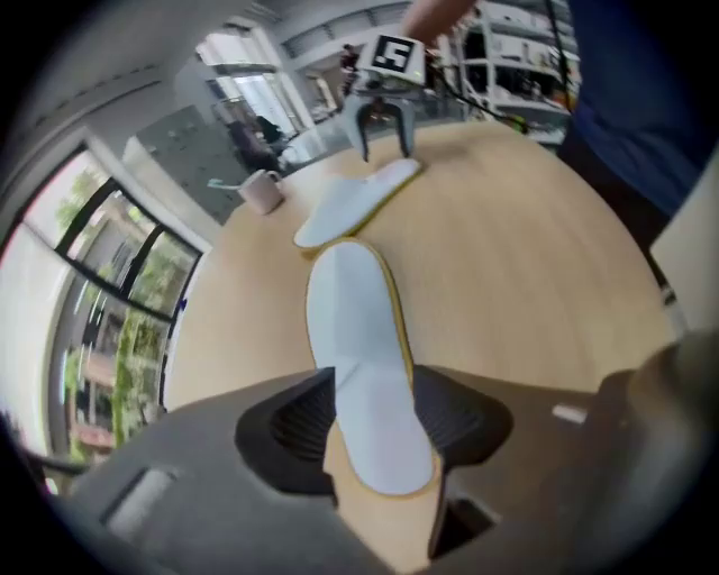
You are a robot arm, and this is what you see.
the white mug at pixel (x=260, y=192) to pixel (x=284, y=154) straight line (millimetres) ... 3433
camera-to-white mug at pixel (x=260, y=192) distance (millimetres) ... 339
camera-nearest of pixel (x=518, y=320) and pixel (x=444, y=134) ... pixel (x=518, y=320)
